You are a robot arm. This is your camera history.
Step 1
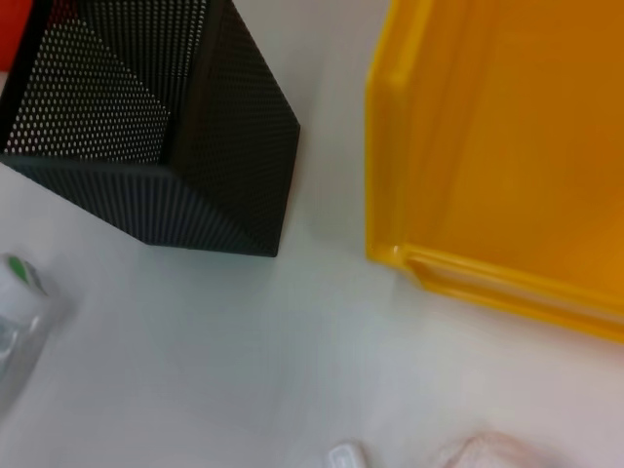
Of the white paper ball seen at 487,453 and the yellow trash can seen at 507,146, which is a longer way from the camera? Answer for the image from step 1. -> yellow trash can
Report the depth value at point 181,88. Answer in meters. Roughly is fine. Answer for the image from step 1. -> 0.29
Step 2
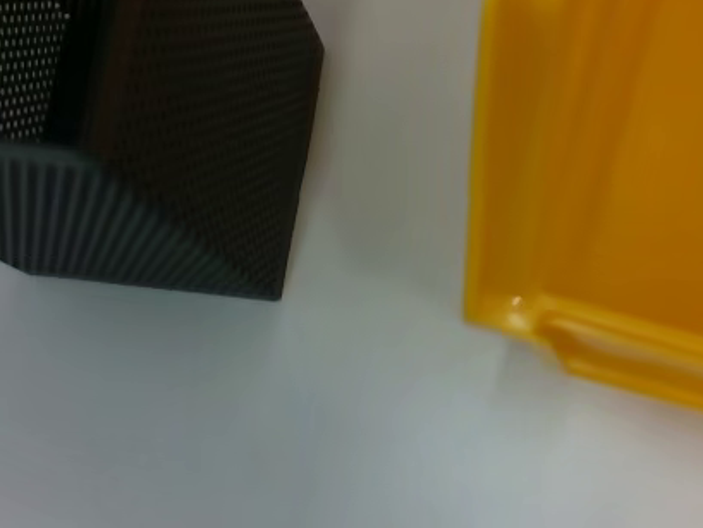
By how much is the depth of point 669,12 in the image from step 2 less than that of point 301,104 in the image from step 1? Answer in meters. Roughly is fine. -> 0.04
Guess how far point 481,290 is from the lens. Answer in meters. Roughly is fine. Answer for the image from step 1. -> 0.22
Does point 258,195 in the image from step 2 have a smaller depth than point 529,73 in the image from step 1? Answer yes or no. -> yes
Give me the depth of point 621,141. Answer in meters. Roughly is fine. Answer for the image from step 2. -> 0.26
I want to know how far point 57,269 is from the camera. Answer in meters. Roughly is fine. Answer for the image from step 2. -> 0.27
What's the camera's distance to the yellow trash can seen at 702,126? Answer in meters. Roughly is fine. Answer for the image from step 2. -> 0.26
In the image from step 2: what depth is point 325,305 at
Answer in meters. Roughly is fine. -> 0.27
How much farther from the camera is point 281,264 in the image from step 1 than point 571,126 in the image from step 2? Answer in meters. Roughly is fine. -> 0.10
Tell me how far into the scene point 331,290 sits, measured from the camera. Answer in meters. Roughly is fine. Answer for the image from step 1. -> 0.28
